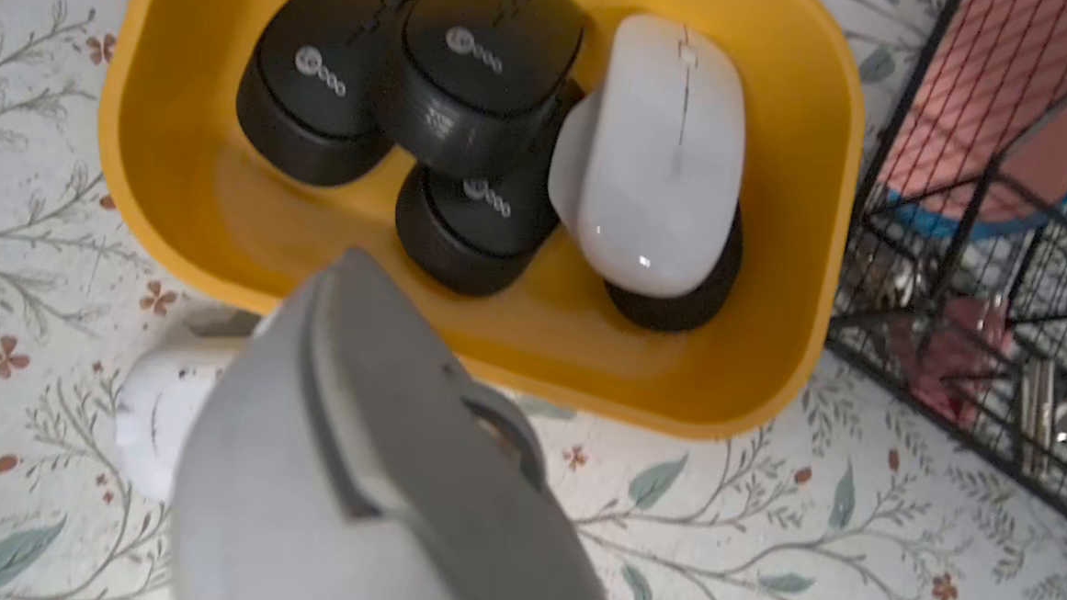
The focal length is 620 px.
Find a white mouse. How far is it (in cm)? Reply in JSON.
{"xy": [650, 150], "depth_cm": 21.7}
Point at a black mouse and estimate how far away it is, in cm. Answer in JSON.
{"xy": [307, 88], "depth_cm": 22.0}
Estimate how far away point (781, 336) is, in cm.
23.4
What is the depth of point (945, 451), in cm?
30.5
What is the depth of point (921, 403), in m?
0.296
